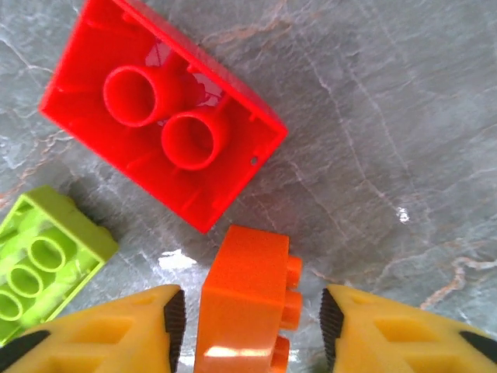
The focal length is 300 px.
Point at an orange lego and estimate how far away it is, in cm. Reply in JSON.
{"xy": [247, 302], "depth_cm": 6.8}
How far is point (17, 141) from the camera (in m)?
0.10
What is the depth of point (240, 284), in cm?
7.1
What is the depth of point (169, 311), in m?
0.08
